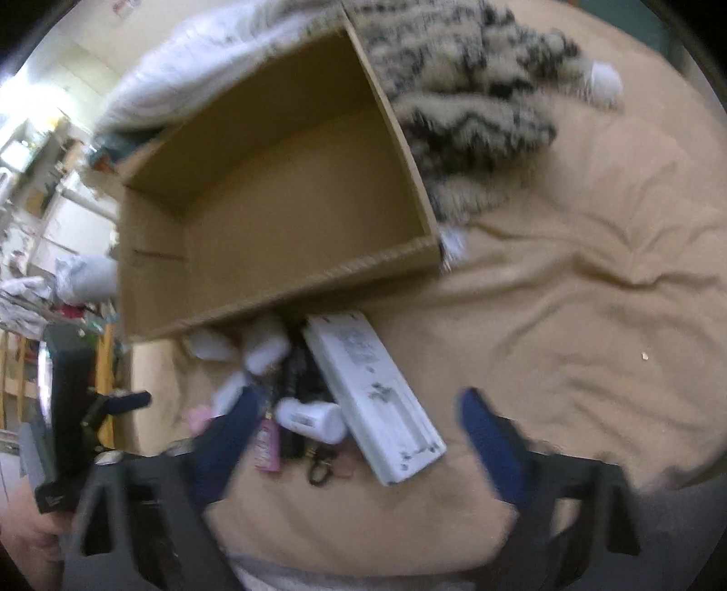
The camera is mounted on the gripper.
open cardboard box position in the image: <318, 277>
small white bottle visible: Y
